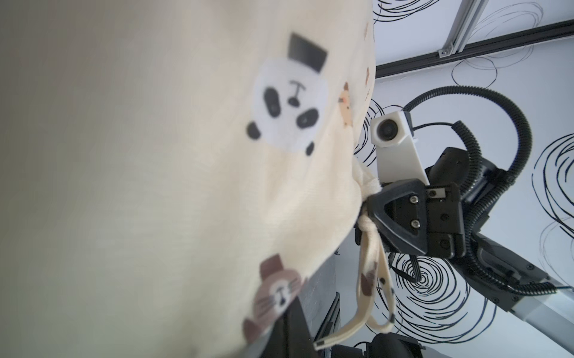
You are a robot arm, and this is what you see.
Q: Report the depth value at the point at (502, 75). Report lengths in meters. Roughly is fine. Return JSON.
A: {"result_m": 0.62}
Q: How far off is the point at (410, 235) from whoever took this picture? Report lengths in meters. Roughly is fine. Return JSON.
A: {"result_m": 0.17}
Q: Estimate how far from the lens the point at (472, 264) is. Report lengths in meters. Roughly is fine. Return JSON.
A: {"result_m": 0.23}
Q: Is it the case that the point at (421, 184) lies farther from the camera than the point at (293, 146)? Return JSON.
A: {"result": true}
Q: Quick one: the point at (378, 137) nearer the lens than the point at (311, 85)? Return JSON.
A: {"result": false}
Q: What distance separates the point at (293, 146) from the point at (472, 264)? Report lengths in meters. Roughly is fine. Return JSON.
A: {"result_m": 0.29}
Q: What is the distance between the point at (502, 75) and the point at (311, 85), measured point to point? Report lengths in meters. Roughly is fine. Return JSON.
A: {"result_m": 0.91}
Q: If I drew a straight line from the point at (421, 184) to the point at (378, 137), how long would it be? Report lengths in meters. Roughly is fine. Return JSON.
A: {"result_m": 0.06}
